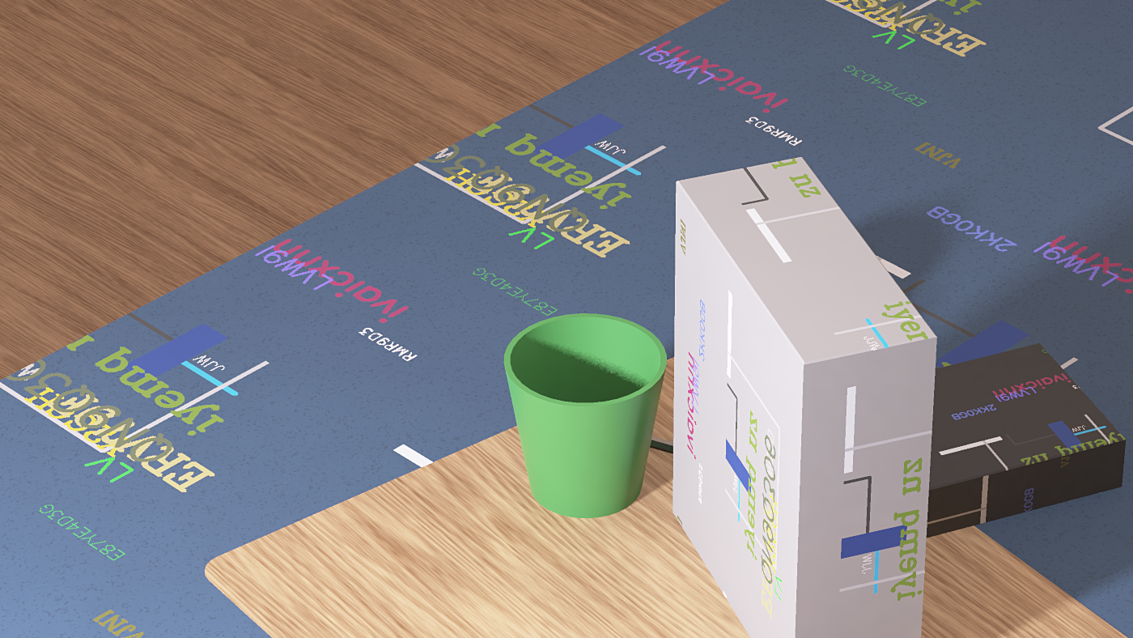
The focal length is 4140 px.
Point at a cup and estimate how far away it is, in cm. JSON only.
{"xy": [585, 410], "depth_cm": 199.1}
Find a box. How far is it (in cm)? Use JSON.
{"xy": [799, 410], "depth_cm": 182.9}
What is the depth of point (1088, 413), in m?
2.060
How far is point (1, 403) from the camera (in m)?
2.126
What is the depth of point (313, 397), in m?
2.129
